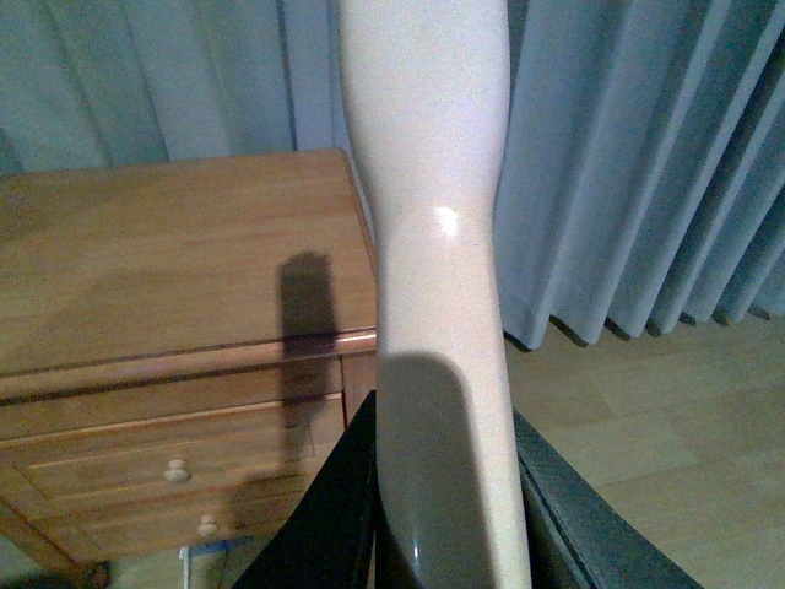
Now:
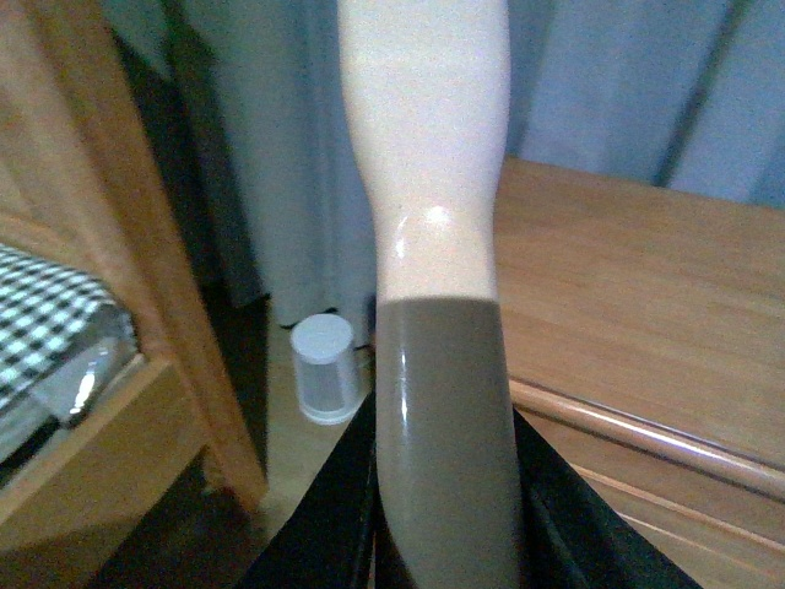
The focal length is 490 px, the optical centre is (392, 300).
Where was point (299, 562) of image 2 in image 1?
on the gripper
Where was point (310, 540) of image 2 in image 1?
on the gripper
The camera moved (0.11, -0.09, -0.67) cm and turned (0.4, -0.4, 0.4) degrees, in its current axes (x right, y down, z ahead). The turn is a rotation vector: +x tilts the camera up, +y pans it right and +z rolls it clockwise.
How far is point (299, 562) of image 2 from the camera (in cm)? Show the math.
Match in image 1: it moves with the camera, so can't triangulate
Depth by eye ≈ 5.9 cm
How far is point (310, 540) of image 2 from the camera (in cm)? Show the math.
Match in image 1: it moves with the camera, so can't triangulate
Depth by eye ≈ 6.2 cm
